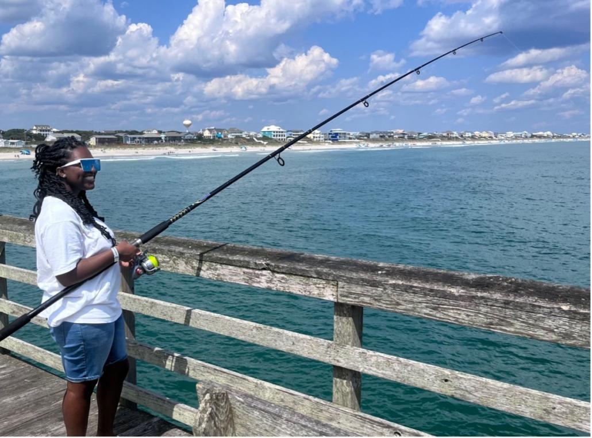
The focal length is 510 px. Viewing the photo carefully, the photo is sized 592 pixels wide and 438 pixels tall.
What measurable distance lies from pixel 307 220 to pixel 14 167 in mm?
63029

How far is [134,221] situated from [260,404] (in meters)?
23.1

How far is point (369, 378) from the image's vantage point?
7.98m

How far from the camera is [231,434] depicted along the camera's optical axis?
1.60 metres

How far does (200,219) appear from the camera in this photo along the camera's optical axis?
79.6 ft

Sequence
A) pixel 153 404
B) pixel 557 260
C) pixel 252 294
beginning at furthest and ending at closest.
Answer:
pixel 557 260 → pixel 252 294 → pixel 153 404

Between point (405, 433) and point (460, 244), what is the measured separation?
55.8 ft

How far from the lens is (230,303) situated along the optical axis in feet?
37.0

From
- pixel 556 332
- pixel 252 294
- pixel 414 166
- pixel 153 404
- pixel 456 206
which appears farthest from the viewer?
pixel 414 166

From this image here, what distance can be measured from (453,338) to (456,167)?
64485mm

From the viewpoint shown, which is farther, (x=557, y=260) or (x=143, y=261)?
(x=557, y=260)

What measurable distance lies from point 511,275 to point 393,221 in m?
10.4

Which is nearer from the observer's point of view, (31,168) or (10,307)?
(31,168)

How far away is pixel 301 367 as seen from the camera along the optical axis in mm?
8359

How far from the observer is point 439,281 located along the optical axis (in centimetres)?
221

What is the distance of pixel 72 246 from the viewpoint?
2.27m

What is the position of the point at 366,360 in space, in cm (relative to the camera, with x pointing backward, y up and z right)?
(-235, -65, 32)

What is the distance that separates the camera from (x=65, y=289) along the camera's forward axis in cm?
238

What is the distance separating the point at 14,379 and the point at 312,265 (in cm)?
287

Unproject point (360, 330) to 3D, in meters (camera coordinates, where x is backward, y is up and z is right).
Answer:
(-2.45, -0.53, 0.31)

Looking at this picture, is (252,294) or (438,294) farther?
(252,294)

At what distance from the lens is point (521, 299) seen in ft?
6.45

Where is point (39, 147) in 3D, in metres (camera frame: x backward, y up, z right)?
(-2.61, 0.36, -1.31)
